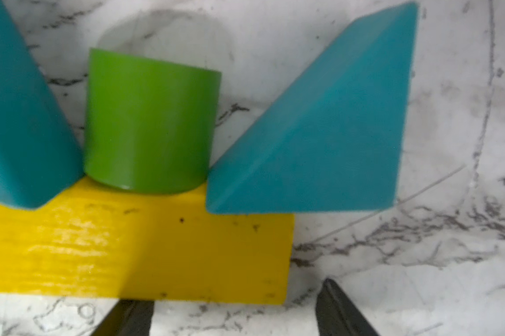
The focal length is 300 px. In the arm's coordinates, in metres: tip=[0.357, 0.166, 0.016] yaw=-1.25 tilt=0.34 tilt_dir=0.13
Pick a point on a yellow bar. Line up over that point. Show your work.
Yellow bar: at (109, 243)
Spot straight below the gripper: (238, 294)
Error right in the image ≈ -0.034 m
Error up in the image ≈ 0.026 m
Image right, in the arm's axes = (cos(yaw), sin(yaw)) = (cos(-1.25), sin(-1.25)) = (0.315, -0.949)
Image up, in the arm's axes = (-sin(yaw), cos(yaw)) = (0.949, 0.315)
Move = error right * image right + error up * image up = -0.034 * (0.315, -0.949) + 0.026 * (0.949, 0.315) = (0.014, 0.040) m
New position = tip + move = (0.357, 0.166) + (0.014, 0.040) = (0.371, 0.206) m
Length of the move = sqrt(0.014^2 + 0.040^2) = 0.042 m
Lined up before the move (within 0.02 m)? 0.042 >= 0.02, so no
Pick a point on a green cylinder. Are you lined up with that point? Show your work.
Green cylinder: at (150, 99)
Spot straight below the gripper: (238, 294)
Error right in the image ≈ -0.022 m
Error up in the image ≈ 0.060 m
Image right, in the arm's axes = (cos(yaw), sin(yaw)) = (cos(-1.25), sin(-1.25)) = (0.315, -0.949)
Image up, in the arm's axes = (-sin(yaw), cos(yaw)) = (0.949, 0.315)
Move = error right * image right + error up * image up = -0.022 * (0.315, -0.949) + 0.060 * (0.949, 0.315) = (0.050, 0.040) m
New position = tip + move = (0.357, 0.166) + (0.050, 0.040) = (0.407, 0.206) m
Length of the move = sqrt(0.050^2 + 0.040^2) = 0.064 m
Lined up (within 0.02 m)? 0.064 >= 0.02, so no
